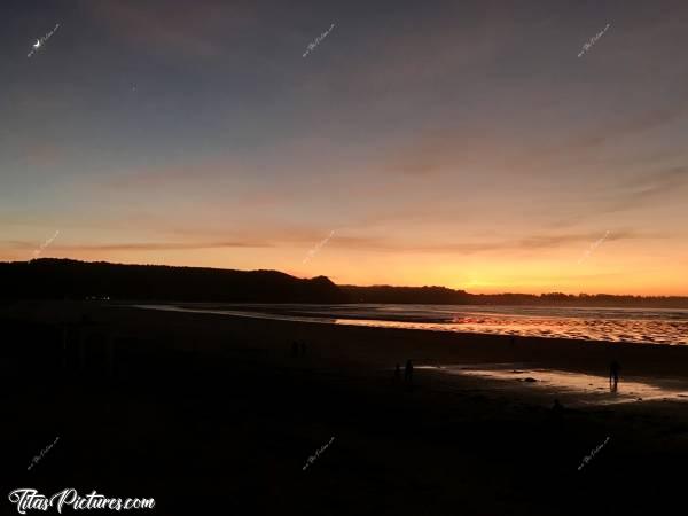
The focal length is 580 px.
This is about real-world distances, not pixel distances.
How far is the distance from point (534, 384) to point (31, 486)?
65.9 ft

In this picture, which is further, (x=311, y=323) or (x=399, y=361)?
(x=311, y=323)

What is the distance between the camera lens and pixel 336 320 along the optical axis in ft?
259

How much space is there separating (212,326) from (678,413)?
48.4 meters

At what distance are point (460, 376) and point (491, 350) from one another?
48.8 feet

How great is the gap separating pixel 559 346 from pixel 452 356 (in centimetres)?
1176

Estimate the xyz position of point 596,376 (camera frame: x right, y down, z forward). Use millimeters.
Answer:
(12227, 5739, 28016)

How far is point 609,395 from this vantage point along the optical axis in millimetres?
22500

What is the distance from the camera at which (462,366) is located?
31094 millimetres

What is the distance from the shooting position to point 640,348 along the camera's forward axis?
43.3 m

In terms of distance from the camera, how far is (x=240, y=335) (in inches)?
1923

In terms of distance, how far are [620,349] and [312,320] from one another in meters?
42.6

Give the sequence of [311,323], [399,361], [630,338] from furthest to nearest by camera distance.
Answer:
1. [311,323]
2. [630,338]
3. [399,361]

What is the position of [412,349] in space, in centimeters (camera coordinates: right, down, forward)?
(474, 633, 4025)

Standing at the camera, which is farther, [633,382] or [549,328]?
[549,328]

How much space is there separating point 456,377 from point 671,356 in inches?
793

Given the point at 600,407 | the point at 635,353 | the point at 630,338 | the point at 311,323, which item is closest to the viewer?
the point at 600,407

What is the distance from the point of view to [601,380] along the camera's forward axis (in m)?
26.8

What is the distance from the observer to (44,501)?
970cm

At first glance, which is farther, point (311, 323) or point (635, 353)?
point (311, 323)

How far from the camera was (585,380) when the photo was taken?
26.8 metres

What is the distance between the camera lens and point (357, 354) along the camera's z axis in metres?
35.3

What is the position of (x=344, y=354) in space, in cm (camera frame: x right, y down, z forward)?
(3, 587, 3512)
